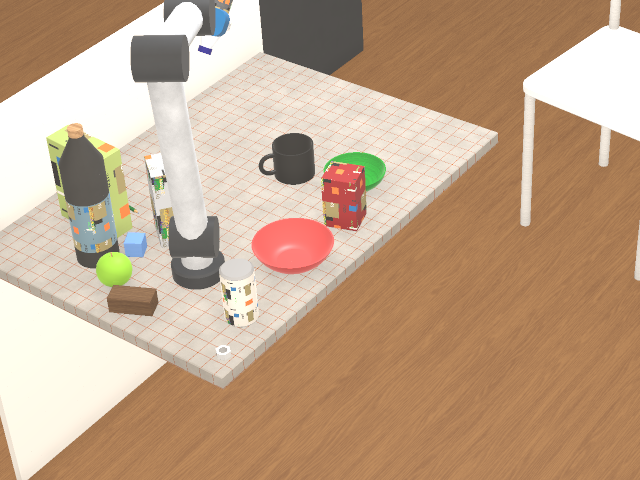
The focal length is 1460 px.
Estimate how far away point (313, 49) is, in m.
4.683
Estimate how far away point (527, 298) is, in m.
3.856
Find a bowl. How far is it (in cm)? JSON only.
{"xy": [292, 245], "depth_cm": 296.9}
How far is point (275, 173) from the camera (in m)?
3.157
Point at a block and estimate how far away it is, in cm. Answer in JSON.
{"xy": [135, 244], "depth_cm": 295.4}
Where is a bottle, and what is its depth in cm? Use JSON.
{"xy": [87, 198], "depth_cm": 284.8}
